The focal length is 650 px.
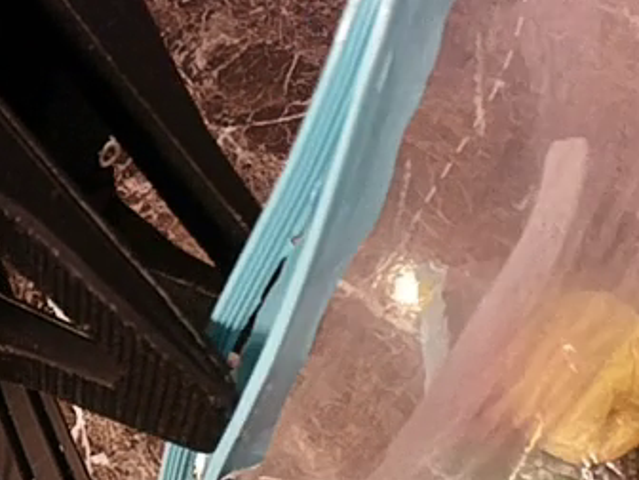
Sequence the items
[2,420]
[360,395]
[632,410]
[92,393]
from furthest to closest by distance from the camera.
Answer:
1. [2,420]
2. [360,395]
3. [632,410]
4. [92,393]

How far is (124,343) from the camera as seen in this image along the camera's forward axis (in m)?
0.081

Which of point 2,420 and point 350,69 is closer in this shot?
point 350,69

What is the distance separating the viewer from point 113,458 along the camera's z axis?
1.224 ft

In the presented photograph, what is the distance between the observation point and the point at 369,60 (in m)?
0.067

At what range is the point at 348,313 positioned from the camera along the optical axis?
36.8 cm

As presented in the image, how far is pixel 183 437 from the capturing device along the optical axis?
0.088m

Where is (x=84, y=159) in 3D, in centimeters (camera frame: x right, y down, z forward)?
(-4.7, -1.6, 12.4)

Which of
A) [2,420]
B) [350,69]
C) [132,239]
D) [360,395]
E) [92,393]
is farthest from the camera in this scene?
[2,420]

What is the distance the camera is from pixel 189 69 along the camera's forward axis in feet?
1.656

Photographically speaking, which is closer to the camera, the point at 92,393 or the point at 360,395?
the point at 92,393

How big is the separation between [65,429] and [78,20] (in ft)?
1.176

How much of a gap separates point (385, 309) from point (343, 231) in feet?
0.948

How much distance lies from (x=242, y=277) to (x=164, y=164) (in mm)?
23

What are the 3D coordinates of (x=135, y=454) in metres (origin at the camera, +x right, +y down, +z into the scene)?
(-0.107, 0.131, 0.370)

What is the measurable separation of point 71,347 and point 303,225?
4.2 cm

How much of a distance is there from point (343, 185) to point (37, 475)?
0.394 meters

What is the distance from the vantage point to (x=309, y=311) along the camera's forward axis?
8.4 centimetres

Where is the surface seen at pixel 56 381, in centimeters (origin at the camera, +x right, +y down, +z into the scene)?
(-3.9, 2.2, 9.2)

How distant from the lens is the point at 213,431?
0.085 meters

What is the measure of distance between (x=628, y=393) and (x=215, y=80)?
0.371 metres

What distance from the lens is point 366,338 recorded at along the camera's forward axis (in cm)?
35.9

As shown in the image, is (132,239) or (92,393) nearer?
(92,393)
